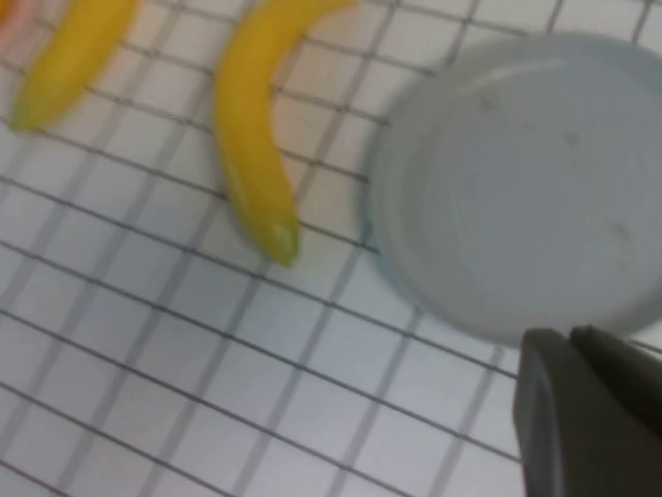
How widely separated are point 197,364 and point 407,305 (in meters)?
0.129

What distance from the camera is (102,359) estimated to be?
383 millimetres

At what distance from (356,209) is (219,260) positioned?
0.089m

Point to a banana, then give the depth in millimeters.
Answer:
(253,136), 371 millimeters

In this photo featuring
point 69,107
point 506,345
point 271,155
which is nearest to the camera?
point 506,345

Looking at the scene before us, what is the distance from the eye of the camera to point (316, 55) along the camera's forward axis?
0.413 m

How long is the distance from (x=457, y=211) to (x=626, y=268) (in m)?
0.094

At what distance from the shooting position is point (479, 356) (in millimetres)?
345

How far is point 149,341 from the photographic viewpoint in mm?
381

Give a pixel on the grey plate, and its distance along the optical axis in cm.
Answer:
(538, 176), 36.0 cm

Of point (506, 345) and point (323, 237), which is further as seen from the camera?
point (323, 237)

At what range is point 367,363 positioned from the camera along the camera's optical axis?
0.355m

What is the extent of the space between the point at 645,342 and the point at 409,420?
0.429ft

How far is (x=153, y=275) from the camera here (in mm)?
391

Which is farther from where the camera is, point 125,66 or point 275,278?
point 125,66

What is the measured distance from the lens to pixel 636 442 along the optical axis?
0.260 feet

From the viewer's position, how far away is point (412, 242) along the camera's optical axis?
0.364m

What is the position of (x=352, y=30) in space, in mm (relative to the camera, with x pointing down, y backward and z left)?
(-152, -414, -15)

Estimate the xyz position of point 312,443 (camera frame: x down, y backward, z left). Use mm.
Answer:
(101, -350, 9)
